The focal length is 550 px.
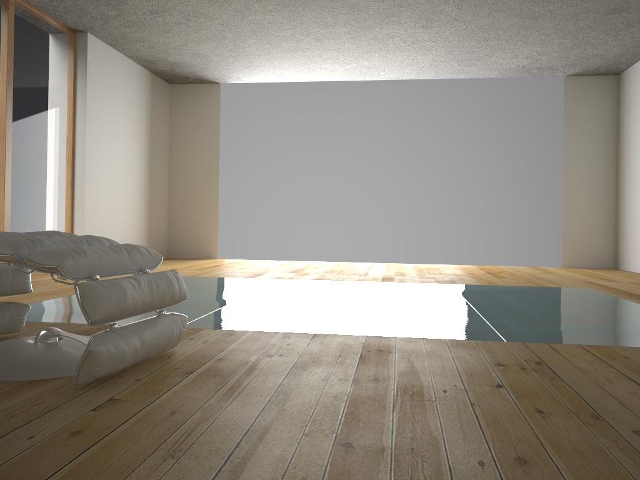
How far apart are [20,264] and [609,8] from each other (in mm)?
5177

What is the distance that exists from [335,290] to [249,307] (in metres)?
1.06

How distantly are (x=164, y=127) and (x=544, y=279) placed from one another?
524 centimetres

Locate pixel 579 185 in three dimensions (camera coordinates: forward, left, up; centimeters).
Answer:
(706, -331, 49)

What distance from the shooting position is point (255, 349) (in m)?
2.09

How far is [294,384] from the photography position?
164 centimetres

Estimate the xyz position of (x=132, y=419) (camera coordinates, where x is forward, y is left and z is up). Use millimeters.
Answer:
(1327, 450, -469)

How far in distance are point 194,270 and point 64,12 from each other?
2.75 m

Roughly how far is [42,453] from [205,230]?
22.0 ft

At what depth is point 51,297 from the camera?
348 centimetres

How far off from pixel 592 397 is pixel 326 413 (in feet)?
2.52

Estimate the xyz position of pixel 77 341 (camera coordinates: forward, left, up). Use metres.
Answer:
(1.90, 0.83, -0.41)

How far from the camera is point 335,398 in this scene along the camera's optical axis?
1512 mm

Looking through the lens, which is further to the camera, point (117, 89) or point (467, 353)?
point (117, 89)

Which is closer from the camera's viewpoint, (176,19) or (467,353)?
(467,353)

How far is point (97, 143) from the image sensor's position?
5.96m

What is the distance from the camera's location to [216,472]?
41.3 inches

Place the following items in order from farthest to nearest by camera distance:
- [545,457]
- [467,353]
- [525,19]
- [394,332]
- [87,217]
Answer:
[87,217]
[525,19]
[394,332]
[467,353]
[545,457]

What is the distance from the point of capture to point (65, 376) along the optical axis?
1.68 metres

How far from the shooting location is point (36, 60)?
5164 mm

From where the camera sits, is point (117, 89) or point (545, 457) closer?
point (545, 457)

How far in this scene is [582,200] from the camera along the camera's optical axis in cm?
705

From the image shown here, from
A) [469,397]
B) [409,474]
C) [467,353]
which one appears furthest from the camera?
[467,353]
